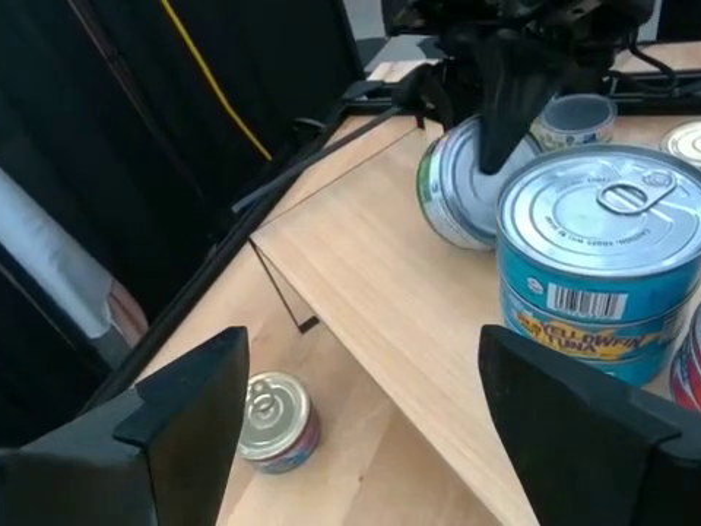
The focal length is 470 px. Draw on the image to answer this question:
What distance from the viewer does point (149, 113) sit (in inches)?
70.00

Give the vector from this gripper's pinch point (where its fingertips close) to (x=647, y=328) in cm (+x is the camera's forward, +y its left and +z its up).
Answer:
(10.1, -12.5, -0.7)

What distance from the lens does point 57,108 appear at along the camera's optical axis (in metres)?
1.250

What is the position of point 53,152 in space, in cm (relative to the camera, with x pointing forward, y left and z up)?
(121.5, 80.4, 29.9)

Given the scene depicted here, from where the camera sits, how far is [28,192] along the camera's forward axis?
1.125 metres

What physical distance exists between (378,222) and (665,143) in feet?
1.151

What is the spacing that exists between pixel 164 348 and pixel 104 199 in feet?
3.394

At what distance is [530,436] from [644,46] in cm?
85.9

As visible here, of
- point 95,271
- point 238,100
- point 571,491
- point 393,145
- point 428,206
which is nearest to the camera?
point 571,491

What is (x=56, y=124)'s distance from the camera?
4.057ft

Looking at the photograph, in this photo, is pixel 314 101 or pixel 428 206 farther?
pixel 314 101

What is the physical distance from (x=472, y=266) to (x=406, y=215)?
0.261ft

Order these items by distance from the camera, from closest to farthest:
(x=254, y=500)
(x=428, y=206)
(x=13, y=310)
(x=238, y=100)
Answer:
1. (x=428, y=206)
2. (x=254, y=500)
3. (x=13, y=310)
4. (x=238, y=100)

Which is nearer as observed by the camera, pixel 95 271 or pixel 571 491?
pixel 571 491

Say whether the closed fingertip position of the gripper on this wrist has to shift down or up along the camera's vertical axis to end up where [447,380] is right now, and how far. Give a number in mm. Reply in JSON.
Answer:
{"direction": "down", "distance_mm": 49}

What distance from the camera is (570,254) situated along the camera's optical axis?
0.672 feet

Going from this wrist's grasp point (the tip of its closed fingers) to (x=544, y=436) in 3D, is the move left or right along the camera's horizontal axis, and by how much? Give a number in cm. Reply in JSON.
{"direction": "right", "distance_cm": 3.1}

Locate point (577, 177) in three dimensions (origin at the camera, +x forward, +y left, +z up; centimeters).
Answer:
(23.4, -10.8, 4.1)

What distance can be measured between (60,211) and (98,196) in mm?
172

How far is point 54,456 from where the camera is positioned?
0.132ft

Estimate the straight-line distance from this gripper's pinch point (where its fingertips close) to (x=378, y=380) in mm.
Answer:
194

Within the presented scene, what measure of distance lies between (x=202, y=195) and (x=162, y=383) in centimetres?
202.7

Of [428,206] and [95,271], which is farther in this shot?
[95,271]

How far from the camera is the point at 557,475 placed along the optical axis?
0.078 meters

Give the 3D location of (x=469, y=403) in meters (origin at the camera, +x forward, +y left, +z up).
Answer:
(0.271, -0.066, -0.079)

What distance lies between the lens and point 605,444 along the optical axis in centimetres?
6.7

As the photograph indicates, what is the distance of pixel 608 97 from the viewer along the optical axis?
650 mm
